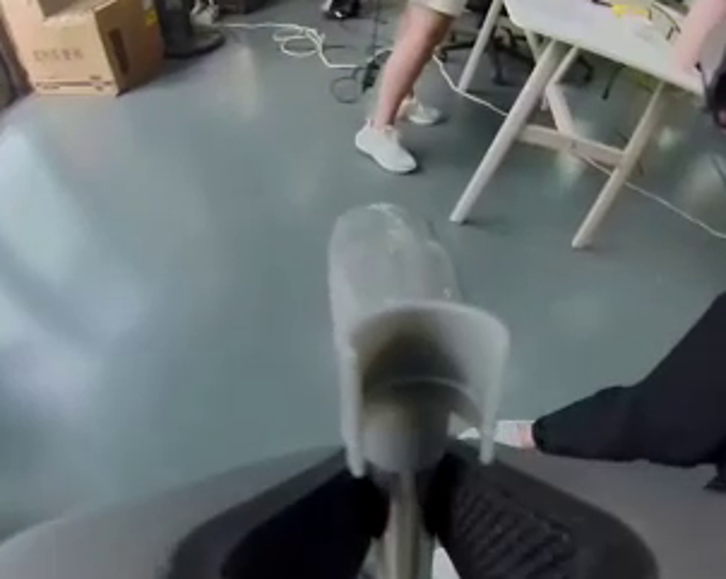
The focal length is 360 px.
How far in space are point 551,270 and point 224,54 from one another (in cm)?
208.0

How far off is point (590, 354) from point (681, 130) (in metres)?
2.068

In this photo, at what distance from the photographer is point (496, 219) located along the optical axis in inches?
49.63

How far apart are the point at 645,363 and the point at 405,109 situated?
1.391 metres

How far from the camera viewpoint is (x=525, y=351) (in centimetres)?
100.3

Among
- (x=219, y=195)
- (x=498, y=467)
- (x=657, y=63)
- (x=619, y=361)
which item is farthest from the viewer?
(x=219, y=195)

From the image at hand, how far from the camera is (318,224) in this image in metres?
1.201

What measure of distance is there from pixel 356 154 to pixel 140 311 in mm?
968

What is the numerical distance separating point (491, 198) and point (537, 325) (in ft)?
1.780

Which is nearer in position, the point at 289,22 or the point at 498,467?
the point at 498,467

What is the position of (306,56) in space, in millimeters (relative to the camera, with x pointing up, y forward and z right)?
(1329, 1836, -337)

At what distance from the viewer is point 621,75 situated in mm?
2128

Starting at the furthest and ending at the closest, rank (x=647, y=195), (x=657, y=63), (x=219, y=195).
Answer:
(x=647, y=195) > (x=219, y=195) > (x=657, y=63)

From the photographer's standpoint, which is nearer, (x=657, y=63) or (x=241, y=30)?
(x=657, y=63)

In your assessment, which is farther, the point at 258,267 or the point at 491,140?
the point at 491,140

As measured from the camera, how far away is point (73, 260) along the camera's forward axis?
1061 mm

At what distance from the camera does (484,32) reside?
1442 mm

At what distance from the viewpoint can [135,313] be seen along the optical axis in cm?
99.0

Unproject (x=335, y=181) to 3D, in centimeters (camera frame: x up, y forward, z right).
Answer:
(40.3, 131.2, -10.5)

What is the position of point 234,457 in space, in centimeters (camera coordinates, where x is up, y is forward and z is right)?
(-41.2, 82.5, -31.6)

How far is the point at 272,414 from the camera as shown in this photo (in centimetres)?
88.5

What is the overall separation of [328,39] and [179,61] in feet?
2.972

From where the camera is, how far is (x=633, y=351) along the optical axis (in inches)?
39.42
